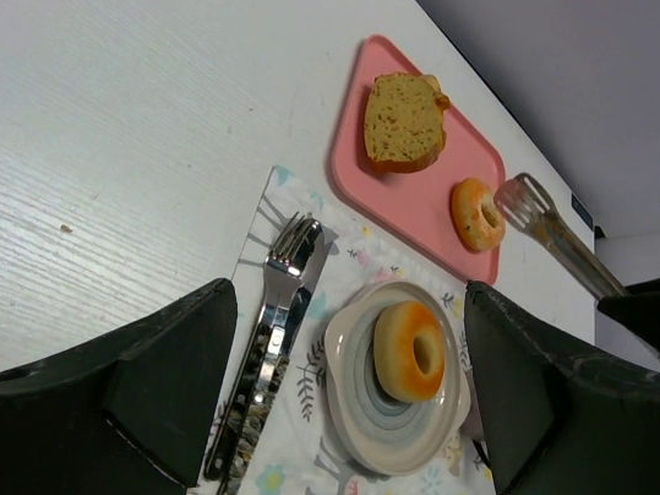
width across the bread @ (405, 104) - 3.2 in
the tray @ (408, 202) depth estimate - 22.0 in
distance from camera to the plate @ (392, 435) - 18.3 in
